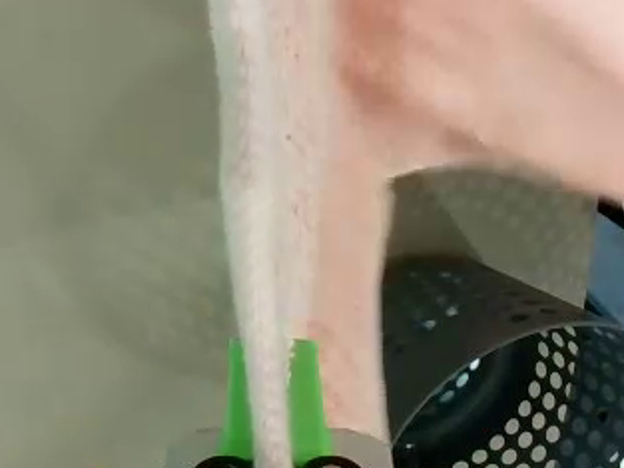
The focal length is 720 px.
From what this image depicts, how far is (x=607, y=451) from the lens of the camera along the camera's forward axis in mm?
519

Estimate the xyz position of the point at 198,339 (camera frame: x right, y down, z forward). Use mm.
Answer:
(-88, 83, 555)

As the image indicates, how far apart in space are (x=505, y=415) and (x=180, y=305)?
1.018 ft

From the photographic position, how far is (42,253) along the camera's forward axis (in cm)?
50.0

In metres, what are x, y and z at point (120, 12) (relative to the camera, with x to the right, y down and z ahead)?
(-0.129, -0.150, 0.461)

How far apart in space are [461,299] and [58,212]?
0.287 meters

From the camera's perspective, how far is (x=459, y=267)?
1.806ft

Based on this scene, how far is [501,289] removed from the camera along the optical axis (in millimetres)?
478

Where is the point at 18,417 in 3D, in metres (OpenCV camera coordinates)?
(-0.234, 0.151, 0.537)

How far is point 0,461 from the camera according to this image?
1.789 feet

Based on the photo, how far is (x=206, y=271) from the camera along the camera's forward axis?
21.21 inches

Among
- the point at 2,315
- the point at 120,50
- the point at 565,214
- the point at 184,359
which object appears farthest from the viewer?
the point at 565,214

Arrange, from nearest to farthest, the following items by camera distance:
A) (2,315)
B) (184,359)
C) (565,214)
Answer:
(2,315) → (184,359) → (565,214)

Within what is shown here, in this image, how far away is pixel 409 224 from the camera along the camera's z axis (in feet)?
1.872

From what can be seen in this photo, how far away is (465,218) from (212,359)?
234 mm

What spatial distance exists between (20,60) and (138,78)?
0.083 meters

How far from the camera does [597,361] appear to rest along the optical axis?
53.8cm

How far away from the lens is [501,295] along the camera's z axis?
1.522ft

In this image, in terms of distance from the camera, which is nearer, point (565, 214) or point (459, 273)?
point (459, 273)

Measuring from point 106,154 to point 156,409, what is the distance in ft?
0.704

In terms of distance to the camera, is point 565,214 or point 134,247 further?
point 565,214

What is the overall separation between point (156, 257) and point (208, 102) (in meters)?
0.121

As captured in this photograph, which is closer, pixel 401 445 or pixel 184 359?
pixel 184 359
